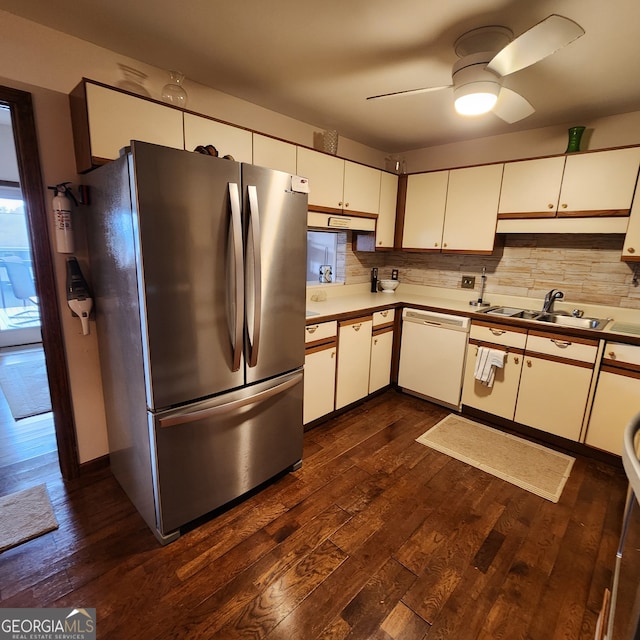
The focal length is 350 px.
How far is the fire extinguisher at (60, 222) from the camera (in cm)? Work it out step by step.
Edges: (61, 183), (70, 255)
Physical size ≈ 38.4 cm
Apparent size = sqrt((70 - 61)^2 + (255 - 183)^2) = 73 px
Depth = focal length * physical size / apparent size = 350 * 38.4 / 73 = 184.1 cm
